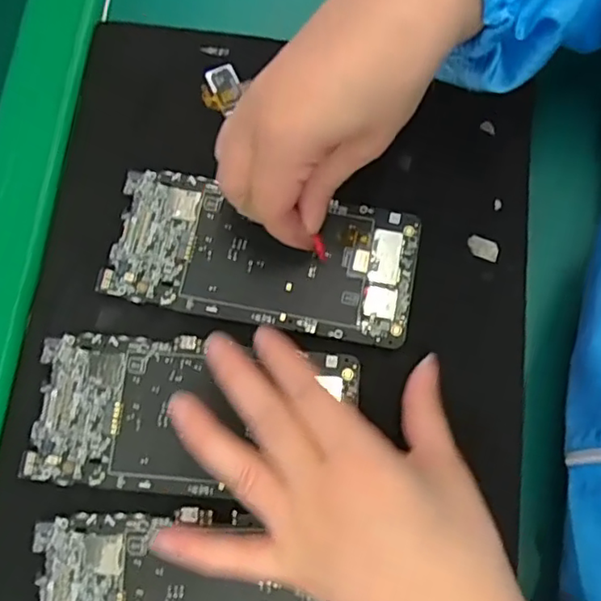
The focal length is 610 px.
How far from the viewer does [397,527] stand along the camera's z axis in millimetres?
223

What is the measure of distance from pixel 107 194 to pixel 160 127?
0.155 feet

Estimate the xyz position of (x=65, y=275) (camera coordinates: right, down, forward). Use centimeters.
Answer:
(-12.3, -1.3, 31.9)

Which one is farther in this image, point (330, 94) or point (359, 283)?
point (359, 283)

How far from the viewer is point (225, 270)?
1.033 feet

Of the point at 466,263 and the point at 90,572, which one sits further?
the point at 466,263

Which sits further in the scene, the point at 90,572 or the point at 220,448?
the point at 90,572

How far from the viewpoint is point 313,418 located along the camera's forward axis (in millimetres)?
249

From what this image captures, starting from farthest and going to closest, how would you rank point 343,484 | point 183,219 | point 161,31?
point 161,31 > point 183,219 > point 343,484

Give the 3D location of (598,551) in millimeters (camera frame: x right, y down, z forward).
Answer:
(111, 94, 228)

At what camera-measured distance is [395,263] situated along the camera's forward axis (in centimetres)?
31.5

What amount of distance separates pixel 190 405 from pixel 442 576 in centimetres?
12.0

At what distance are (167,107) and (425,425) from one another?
0.219 metres

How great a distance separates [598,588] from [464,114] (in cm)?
23.9

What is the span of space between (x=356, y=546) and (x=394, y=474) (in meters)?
0.030

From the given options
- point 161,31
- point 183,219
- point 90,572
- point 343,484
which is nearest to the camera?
point 343,484

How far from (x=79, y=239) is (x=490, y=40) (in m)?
0.220

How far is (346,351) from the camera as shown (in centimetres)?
30.6

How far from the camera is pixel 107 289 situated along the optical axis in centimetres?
31.1

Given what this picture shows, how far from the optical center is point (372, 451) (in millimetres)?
237

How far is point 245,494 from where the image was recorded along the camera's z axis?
9.84 inches

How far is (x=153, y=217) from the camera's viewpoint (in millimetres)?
322

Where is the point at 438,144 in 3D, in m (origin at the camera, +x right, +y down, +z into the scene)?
(0.076, -0.087, 0.339)
